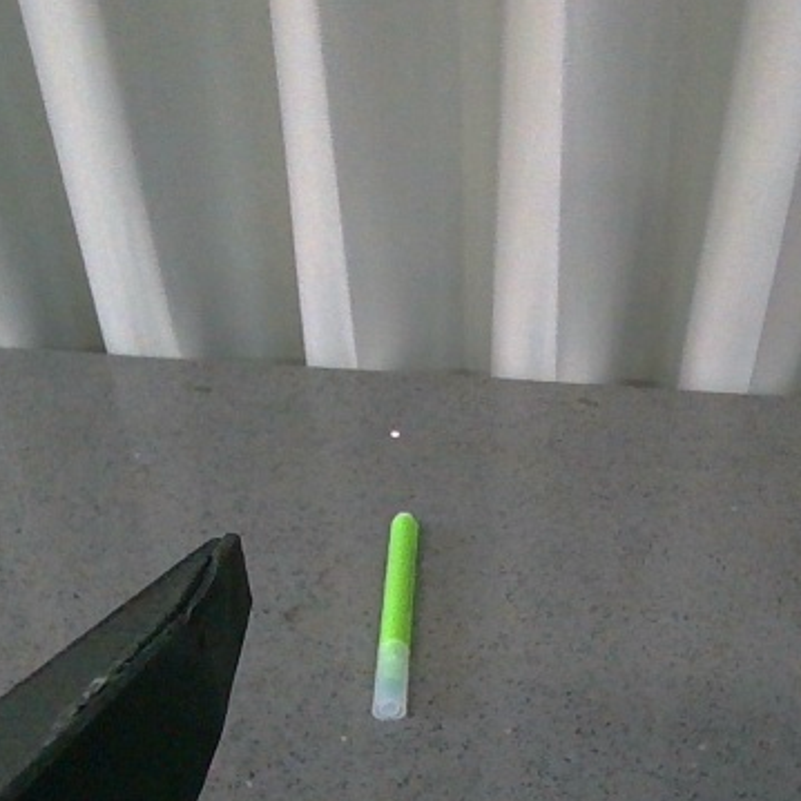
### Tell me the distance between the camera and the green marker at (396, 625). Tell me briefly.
45.0 centimetres or so.

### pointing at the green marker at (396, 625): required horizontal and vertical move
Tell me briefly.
Shift it 7.0 centimetres to the left and 26.0 centimetres down.

